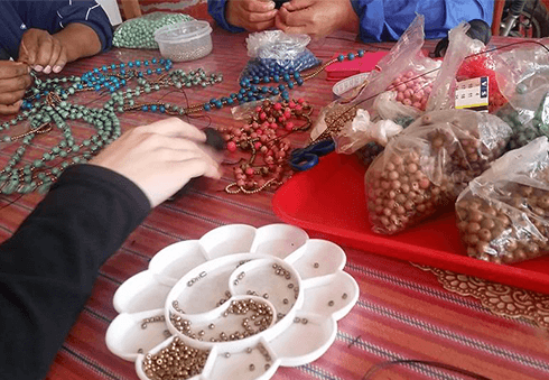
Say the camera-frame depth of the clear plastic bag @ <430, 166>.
About 93.4 centimetres.

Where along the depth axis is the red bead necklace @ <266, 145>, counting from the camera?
About 112.3 centimetres.

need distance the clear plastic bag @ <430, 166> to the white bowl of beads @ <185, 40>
About 72.6 centimetres.

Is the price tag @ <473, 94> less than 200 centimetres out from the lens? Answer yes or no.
Yes.

